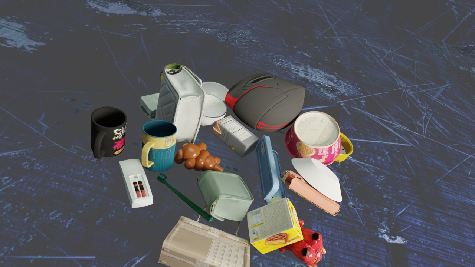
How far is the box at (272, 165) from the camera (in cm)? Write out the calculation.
Edge pixels: (262, 136), (275, 200)
Physical size ≈ 18.2 cm
Size in pixels = sqrt((275 - 262)^2 + (200 - 136)^2) = 65 px
Focal length ≈ 340 px
Distance = focal length * physical size / size in pixels = 340 * 18.2 / 65 = 95.2 cm
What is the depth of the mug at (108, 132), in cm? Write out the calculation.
Edge pixels: (108, 106), (108, 157)
Physical size ≈ 12.5 cm
Size in pixels = 157 - 106 = 51 px
Distance = focal length * physical size / size in pixels = 340 * 12.5 / 51 = 83.3 cm
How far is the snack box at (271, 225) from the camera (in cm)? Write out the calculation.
Edge pixels: (249, 235), (297, 217)
Physical size ≈ 11.7 cm
Size in pixels = sqrt((297 - 249)^2 + (235 - 217)^2) = 51 px
Distance = focal length * physical size / size in pixels = 340 * 11.7 / 51 = 78.0 cm
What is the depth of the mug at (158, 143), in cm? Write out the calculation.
Edge pixels: (160, 120), (157, 172)
Physical size ≈ 12.9 cm
Size in pixels = sqrt((160 - 157)^2 + (172 - 120)^2) = 52 px
Distance = focal length * physical size / size in pixels = 340 * 12.9 / 52 = 84.3 cm
